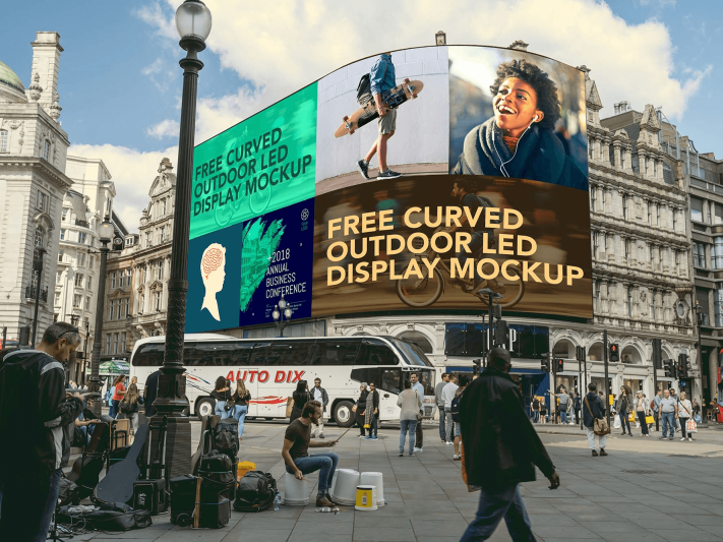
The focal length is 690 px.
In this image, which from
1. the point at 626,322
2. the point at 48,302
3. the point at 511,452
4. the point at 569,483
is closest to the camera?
the point at 511,452

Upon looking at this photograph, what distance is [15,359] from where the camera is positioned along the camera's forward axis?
4.58 meters

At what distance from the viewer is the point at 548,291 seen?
40.1 m

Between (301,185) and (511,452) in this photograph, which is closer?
(511,452)

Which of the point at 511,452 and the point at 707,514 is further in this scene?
the point at 707,514

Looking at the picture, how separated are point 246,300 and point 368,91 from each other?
1692 centimetres

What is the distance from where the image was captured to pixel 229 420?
10.2 m

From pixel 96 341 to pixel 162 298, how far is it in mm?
47421

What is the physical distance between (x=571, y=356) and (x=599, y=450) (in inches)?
1092

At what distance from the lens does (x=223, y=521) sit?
7786 mm

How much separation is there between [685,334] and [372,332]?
2474 centimetres

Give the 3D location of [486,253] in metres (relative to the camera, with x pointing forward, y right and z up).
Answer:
(39.35, 7.14, 0.99)

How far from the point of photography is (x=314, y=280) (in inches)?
1709

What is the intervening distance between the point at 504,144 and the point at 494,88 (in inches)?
137

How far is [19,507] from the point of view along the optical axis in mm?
4405

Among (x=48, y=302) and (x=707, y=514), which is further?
(x=48, y=302)

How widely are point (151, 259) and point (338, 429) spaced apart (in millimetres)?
43845

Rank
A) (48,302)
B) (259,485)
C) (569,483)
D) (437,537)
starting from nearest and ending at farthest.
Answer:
(437,537)
(259,485)
(569,483)
(48,302)

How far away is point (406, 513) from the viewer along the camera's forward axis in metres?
8.88

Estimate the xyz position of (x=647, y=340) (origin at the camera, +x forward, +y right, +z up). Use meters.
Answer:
(47.82, 19.79, -4.79)

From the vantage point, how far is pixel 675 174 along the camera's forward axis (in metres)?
54.1

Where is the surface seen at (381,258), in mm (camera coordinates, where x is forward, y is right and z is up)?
(40420, 1194, 718)

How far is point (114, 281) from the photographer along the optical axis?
75.1 m
